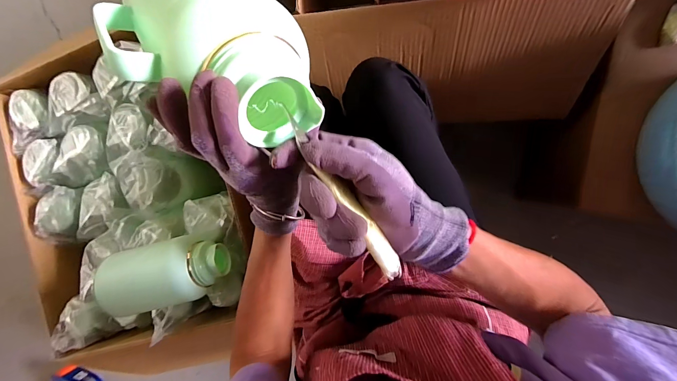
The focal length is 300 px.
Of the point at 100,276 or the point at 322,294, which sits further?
the point at 100,276

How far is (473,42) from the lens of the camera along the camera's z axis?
45.4cm

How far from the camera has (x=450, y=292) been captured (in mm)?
422

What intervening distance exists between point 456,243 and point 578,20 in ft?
1.359

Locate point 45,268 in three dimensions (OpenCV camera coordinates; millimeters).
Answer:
(-695, 185, 708)

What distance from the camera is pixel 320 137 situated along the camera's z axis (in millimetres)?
239

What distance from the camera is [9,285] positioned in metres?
1.336

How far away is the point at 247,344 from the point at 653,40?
784 millimetres

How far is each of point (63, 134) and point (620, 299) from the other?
58.28 inches

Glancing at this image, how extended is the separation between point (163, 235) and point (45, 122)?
39.4 cm

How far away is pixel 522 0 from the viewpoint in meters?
0.404

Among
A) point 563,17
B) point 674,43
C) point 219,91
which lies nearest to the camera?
point 219,91

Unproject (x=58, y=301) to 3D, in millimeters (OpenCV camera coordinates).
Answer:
(-649, 258, 693)

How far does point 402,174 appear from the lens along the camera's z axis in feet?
0.724

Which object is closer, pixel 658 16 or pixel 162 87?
pixel 162 87

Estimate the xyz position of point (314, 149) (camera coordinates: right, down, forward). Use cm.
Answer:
(-1.7, -3.0, 21.6)

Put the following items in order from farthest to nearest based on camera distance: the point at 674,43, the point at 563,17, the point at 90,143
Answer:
1. the point at 90,143
2. the point at 674,43
3. the point at 563,17

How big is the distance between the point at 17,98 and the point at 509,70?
3.640 feet

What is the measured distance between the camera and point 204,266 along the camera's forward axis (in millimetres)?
539

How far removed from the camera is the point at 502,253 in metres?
0.268

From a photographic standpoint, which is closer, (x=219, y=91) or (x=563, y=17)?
(x=219, y=91)

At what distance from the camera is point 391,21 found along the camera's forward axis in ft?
1.440
